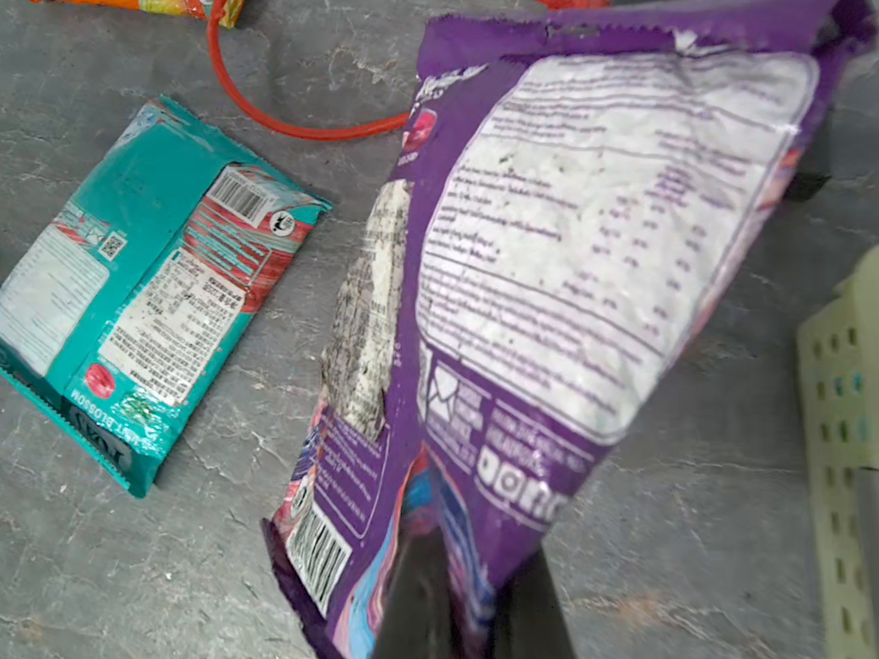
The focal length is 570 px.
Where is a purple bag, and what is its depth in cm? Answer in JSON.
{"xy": [606, 133], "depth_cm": 9.3}
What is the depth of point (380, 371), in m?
0.136
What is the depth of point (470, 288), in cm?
9.9
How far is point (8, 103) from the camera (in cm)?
35.7
